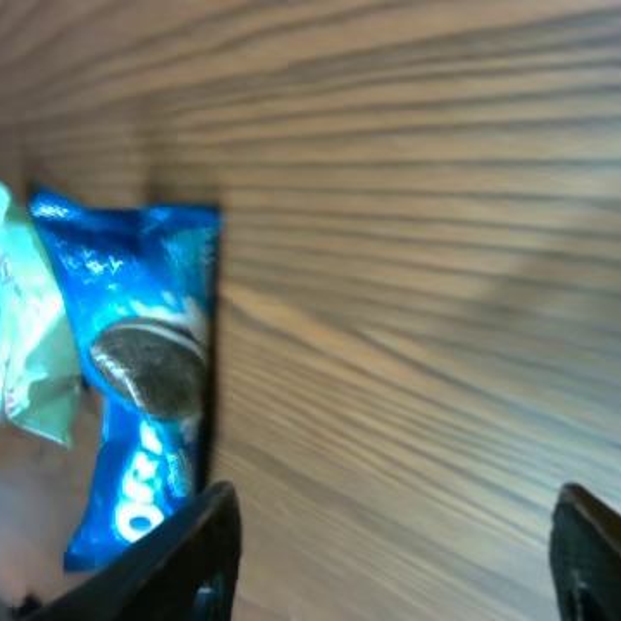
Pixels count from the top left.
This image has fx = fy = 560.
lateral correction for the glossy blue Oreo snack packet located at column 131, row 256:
Left by 4 in
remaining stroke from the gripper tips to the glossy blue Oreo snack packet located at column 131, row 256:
4 in
